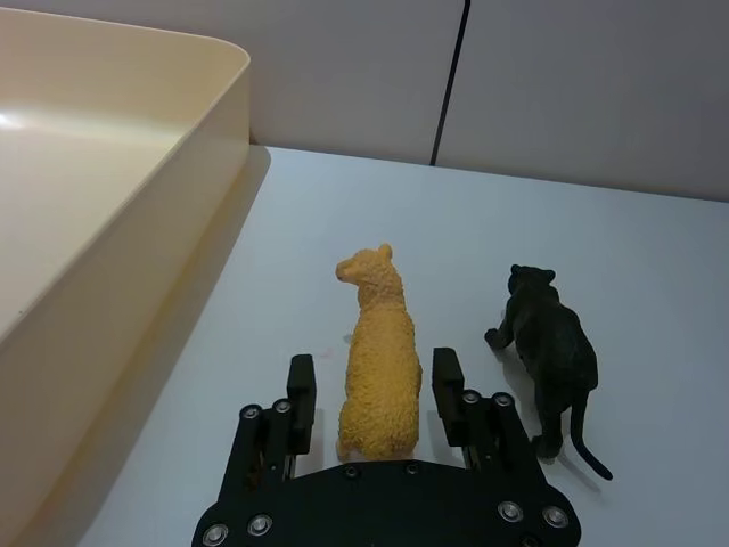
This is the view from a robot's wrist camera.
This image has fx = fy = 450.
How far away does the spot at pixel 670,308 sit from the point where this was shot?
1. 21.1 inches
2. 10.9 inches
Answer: 2. 10.9 inches
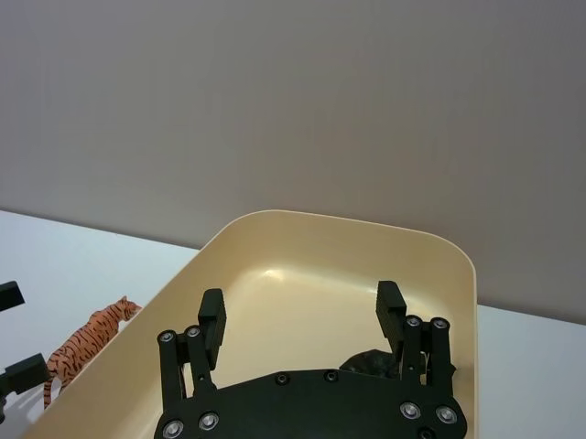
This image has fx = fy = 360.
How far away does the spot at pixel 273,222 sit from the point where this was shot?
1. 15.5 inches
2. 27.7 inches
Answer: 1. 15.5 inches
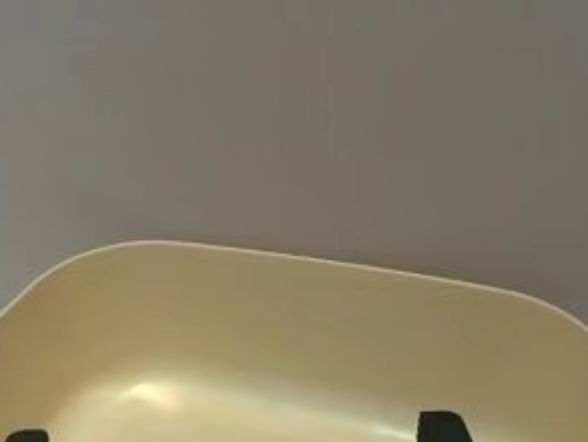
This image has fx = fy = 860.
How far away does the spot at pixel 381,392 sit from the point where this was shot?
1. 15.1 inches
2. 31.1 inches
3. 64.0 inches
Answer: 1. 15.1 inches
